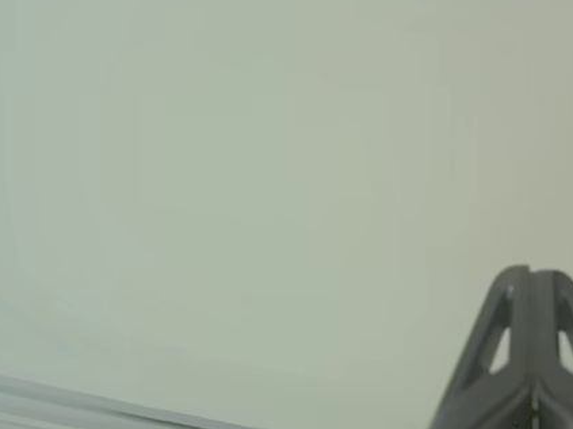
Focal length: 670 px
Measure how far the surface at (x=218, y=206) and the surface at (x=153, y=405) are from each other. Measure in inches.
15.2
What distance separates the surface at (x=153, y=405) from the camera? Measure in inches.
44.2
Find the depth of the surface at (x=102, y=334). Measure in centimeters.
106.2
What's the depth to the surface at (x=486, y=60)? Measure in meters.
0.735
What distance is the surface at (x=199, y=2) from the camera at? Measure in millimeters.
780
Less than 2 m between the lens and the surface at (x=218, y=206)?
yep
